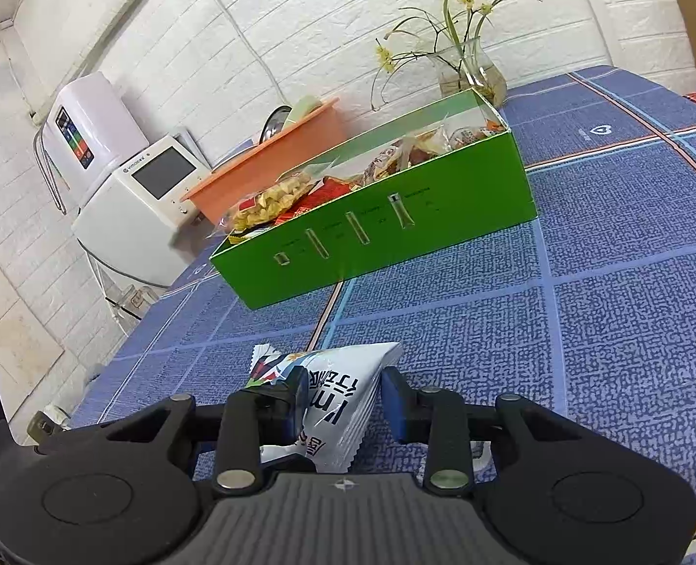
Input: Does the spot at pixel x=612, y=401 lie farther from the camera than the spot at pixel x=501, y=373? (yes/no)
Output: no
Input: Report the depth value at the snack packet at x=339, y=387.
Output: roughly 13.2 centimeters
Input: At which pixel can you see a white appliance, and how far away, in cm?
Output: x=134, y=192, 71.3 centimeters
